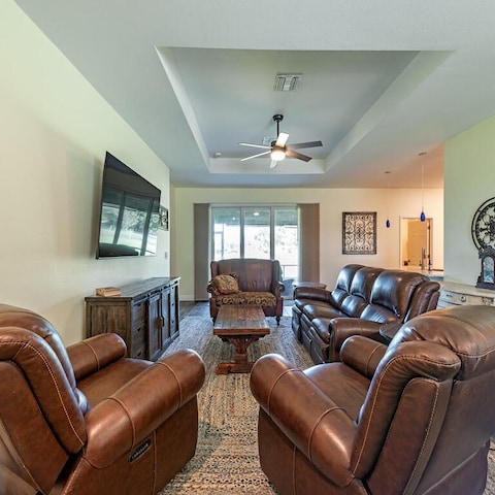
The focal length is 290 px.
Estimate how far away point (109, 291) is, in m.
2.574
